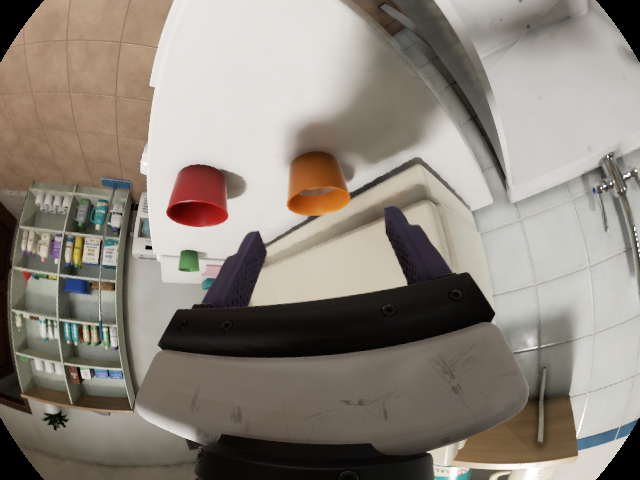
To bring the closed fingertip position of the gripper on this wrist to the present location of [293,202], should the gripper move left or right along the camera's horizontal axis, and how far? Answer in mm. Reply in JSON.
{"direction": "left", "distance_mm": 29}

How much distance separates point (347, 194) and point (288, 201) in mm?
56

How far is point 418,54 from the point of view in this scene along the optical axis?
1.802 feet

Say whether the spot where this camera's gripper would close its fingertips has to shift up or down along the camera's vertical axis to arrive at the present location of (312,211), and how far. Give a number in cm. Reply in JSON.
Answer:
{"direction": "up", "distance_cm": 2.5}

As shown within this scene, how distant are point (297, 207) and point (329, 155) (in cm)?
6.5

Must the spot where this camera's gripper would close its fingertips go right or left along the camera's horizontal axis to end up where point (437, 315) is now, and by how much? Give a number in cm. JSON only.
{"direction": "right", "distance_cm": 3.0}

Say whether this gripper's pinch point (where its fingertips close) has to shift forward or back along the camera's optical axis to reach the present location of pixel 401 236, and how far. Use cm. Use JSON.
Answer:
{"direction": "back", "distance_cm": 4.4}

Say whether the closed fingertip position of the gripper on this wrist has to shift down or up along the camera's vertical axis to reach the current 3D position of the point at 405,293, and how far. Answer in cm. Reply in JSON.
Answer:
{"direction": "down", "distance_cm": 2.2}

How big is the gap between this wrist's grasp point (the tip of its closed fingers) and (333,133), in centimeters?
9.3

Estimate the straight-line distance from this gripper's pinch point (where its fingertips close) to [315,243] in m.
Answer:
0.173

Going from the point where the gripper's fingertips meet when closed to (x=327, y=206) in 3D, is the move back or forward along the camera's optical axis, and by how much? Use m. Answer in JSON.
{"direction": "forward", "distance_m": 0.089}

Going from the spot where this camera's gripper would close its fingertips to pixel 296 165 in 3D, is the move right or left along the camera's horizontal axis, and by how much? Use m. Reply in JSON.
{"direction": "left", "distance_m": 0.024}

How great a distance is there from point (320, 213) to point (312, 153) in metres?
0.069

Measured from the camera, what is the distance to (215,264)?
0.631m

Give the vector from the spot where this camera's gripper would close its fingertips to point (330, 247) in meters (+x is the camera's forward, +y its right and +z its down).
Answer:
(0.117, 0.011, 0.015)

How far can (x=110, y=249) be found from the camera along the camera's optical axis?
1.214 m

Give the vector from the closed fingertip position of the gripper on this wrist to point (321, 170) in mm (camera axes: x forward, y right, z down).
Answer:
(39, 0, -56)

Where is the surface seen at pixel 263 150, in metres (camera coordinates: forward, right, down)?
(0.189, -0.053, -0.083)

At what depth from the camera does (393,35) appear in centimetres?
62.9

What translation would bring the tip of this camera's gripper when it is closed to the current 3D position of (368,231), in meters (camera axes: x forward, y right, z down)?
(0.074, 0.049, -0.003)
